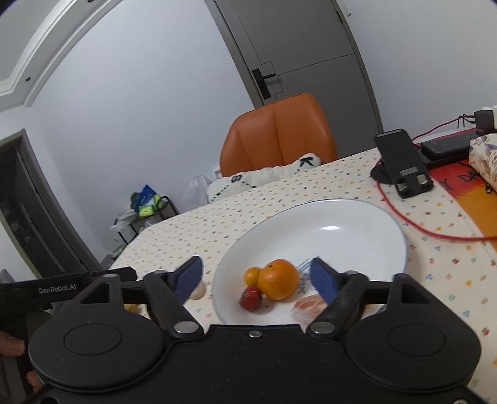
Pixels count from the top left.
* **the red strawberry-like fruit seen at (250, 298) - width:** 2.1 centimeters
* **range to the phone stand seen at (401, 162):** 29.7 centimeters
* **the white plate seen at (357, 224) vs the red strawberry-like fruit seen at (250, 298) nearer camera:** the red strawberry-like fruit
